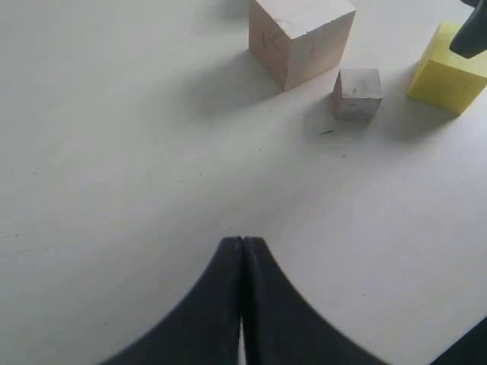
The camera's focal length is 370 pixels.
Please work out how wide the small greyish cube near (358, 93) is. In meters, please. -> 0.054 m
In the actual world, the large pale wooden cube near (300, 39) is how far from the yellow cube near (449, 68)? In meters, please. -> 0.149 m
